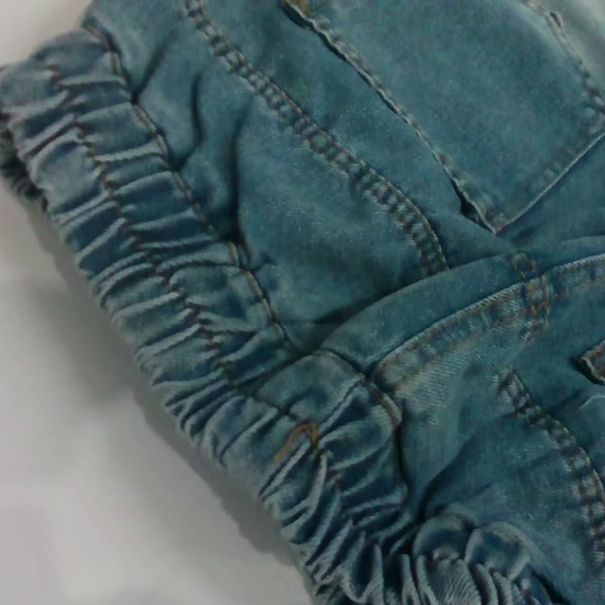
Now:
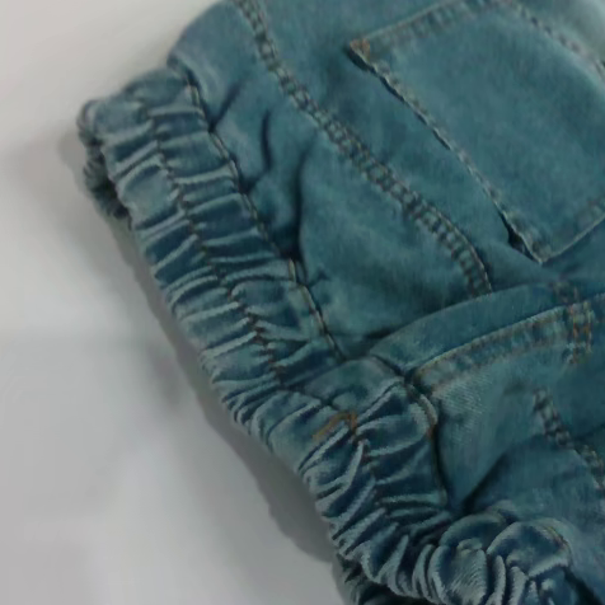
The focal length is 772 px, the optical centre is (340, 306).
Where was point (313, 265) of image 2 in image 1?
[256, 247]
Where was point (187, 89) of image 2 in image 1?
[106, 55]
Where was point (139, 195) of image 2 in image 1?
[54, 174]
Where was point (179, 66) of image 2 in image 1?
[97, 29]
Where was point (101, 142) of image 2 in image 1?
[7, 117]
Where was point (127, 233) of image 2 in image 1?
[43, 216]
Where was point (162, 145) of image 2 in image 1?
[79, 118]
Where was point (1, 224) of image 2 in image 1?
out of view
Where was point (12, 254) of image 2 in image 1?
out of view
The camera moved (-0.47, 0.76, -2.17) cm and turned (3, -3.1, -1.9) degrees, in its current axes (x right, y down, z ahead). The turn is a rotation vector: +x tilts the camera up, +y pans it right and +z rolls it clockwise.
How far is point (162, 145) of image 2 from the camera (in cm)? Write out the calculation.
Match in image 1: (79, 118)
Lens distortion: small
With the camera's turn undone = (79, 118) rotated by (-3, 3.1, 1.9) degrees = (133, 155)
Parallax in x = 133 - 162 = -29 px
Pixels from centre = 133 - 340 = -207 px
Depth = (focal length × move right - pixels from centre × move ahead) / parallax = (772 × (-0.47) - (-207) × (-2.17)) / (-29) = (-362.84 - 449.19) / (-29) = -812.03 / (-29) = 28.0 cm
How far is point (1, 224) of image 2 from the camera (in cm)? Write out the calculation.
Match in image 1: out of view, so can't triangulate
Depth ≈ 27.0 cm
